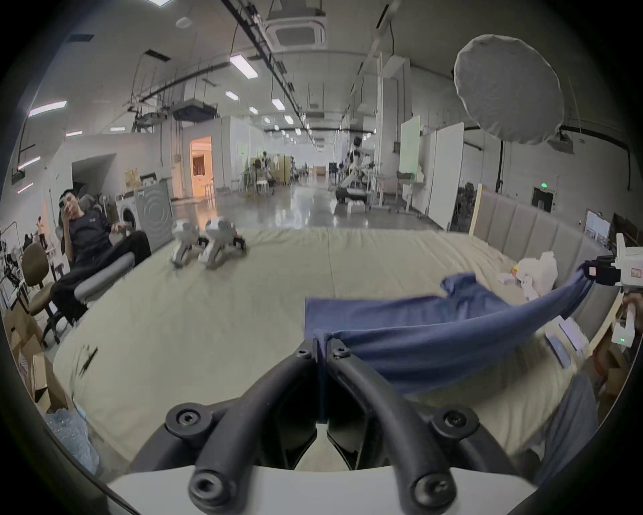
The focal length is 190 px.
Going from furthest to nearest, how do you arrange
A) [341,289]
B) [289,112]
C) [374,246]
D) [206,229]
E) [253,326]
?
[289,112] > [374,246] > [206,229] > [341,289] > [253,326]

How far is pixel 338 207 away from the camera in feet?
13.01

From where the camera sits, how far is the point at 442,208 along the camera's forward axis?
2699 mm

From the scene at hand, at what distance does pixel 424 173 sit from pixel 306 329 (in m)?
4.09

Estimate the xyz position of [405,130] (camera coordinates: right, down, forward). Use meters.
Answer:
(1.925, -2.942, 3.490)

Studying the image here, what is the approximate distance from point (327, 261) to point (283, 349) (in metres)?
0.41

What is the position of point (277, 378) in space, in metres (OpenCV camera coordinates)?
(-0.018, 0.050, 0.067)

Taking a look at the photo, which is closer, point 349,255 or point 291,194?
point 349,255

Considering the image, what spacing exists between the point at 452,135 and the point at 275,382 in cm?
346.4

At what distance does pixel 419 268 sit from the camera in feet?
2.26

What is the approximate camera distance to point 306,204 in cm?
418.3

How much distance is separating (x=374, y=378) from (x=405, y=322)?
0.43 metres

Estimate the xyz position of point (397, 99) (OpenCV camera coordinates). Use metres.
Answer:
(2.332, -4.903, 4.214)

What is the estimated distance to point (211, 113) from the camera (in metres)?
4.68

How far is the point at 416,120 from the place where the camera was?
2.85m

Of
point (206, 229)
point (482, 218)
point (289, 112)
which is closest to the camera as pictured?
point (206, 229)

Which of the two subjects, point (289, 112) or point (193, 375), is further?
point (289, 112)

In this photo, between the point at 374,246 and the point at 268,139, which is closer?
the point at 374,246

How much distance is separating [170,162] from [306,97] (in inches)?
222.63

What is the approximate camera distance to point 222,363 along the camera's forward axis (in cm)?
31.5

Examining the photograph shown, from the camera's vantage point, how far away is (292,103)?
565.4 centimetres

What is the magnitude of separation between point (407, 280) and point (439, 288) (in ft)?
0.39

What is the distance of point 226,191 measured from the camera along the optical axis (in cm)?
604.0
